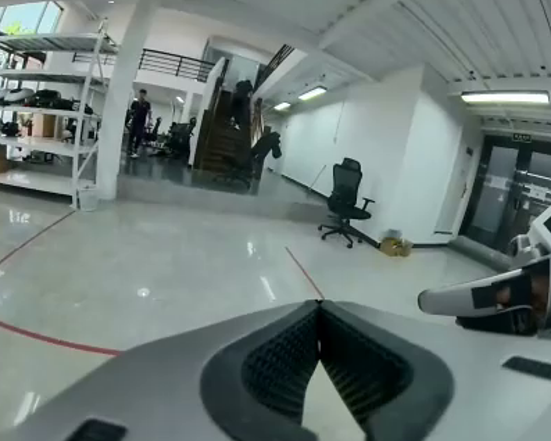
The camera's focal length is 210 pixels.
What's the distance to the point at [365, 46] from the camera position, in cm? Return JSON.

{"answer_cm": 214.4}

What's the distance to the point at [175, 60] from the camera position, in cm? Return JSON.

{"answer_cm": 618.8}

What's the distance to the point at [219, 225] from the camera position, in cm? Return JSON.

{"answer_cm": 253.2}

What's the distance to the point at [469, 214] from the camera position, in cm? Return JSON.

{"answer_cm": 323.9}

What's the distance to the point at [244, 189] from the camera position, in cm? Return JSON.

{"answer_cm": 342.0}

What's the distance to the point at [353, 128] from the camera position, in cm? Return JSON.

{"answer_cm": 336.2}

